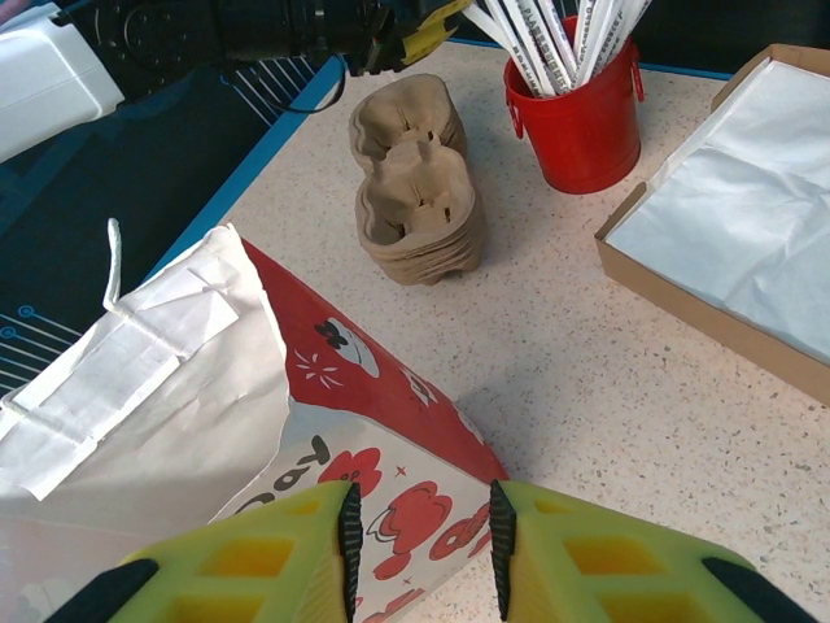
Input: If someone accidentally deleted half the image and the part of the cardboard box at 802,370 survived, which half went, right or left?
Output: Left
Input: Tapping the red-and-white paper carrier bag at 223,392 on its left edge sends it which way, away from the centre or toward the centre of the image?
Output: Toward the centre
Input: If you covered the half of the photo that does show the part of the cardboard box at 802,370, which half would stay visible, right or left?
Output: Left
